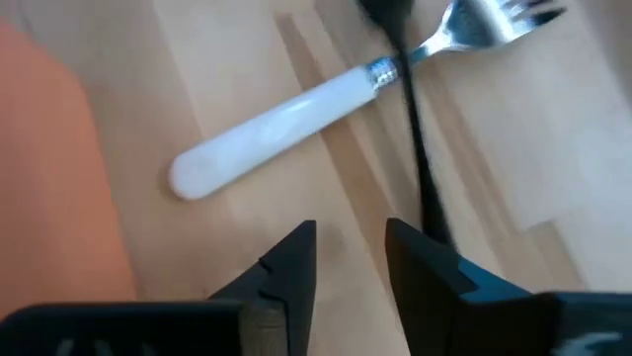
[request] So how far away from us is the surface at (x=428, y=159) in this picture? Reply in plain English.
[reply] Roughly 126 mm.
[request] depth from camera for the dark-handled utensil at pixel (x=427, y=180)
Reply in plain English.
[reply] Close to 124 mm.
[request] From where this photo was taken, how far away is the white-handled metal fork at pixel (x=297, y=119)? Reply in plain English.
[reply] Roughly 122 mm.
[request] Let me know the depth of the surface at (x=224, y=136). Reply in plain English.
[reply] Somewhere near 125 mm.
[request] Estimate the distance from the camera to the surface at (x=88, y=261). Reply in plain English.
[reply] It's 119 mm away.
[request] Find the depth of the surface at (x=419, y=217). Reply in plain English.
[reply] Roughly 125 mm.
